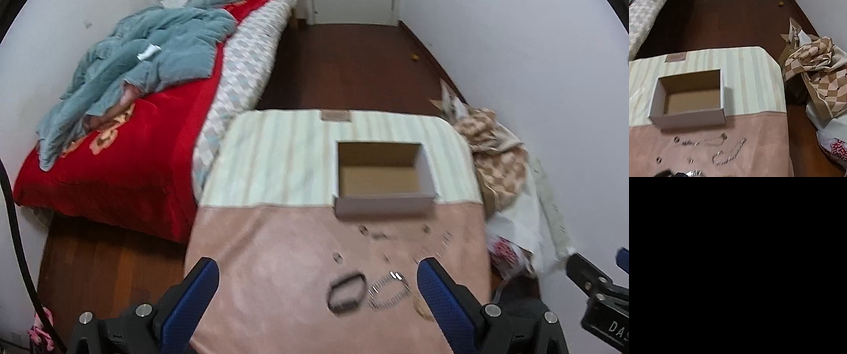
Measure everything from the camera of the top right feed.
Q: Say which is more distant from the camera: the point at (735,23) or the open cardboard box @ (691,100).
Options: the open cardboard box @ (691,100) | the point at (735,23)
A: the point at (735,23)
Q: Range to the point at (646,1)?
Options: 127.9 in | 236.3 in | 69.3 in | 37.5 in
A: 37.5 in
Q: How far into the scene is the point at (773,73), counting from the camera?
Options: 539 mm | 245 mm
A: 539 mm
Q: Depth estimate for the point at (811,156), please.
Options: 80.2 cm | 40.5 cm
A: 80.2 cm
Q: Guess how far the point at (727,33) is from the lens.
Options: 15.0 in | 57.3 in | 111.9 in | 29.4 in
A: 57.3 in
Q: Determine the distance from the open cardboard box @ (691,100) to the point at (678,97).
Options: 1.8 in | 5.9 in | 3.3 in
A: 1.8 in
